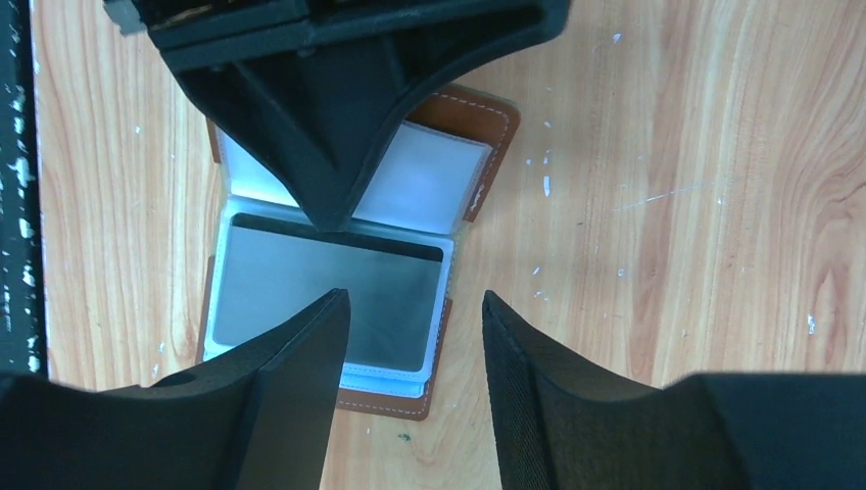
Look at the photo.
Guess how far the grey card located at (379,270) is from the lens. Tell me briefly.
The estimated depth of the grey card located at (379,270) from the camera is 17.8 centimetres.
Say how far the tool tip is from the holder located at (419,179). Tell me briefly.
The holder located at (419,179) sits 4.5 centimetres from the gripper's fingertips.
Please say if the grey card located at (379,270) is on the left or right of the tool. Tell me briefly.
In this image, the grey card located at (379,270) sits on the gripper's left.
